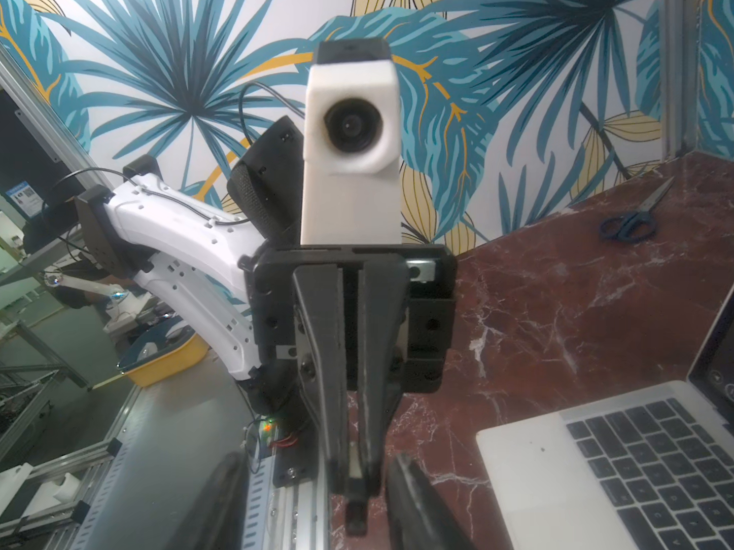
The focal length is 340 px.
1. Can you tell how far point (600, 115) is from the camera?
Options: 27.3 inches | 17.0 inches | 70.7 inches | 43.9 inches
27.3 inches
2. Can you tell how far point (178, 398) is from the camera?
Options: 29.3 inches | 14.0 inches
29.3 inches
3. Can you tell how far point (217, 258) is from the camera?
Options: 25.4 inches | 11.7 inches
11.7 inches
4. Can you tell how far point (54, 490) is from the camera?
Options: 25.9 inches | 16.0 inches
25.9 inches
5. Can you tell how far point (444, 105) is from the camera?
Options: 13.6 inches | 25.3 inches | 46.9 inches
25.3 inches
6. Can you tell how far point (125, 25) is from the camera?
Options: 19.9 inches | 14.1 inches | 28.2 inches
19.9 inches
